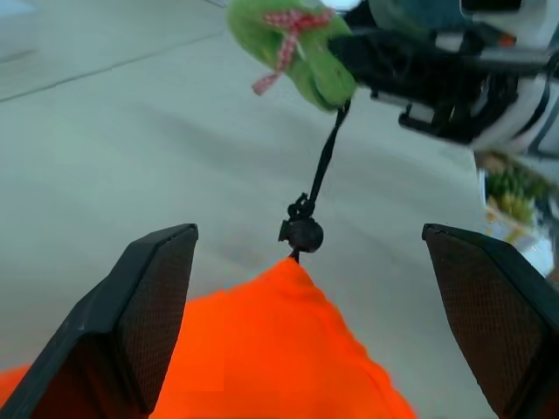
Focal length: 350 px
How far is the point at (x=391, y=44) from me, looking through this camera?
1) 47.0 cm 2) 28.4 cm 3) 10.4 cm 4) 17.2 cm
Answer:
4
the point at (x=529, y=313) vs the point at (x=472, y=107), which is further away
1) the point at (x=529, y=313) 2) the point at (x=472, y=107)
Answer:
2
Find the real distance, not the image one, between the point at (x=506, y=254) and the point at (x=472, y=107).
1) 9.9 cm 2) 6.5 cm 3) 4.2 cm 4) 15.3 cm
Answer:
4
Is the point at (x=533, y=113) nearer to the camera than the point at (x=496, y=394), or the other way round?
1) the point at (x=533, y=113) 2) the point at (x=496, y=394)
Answer:
2
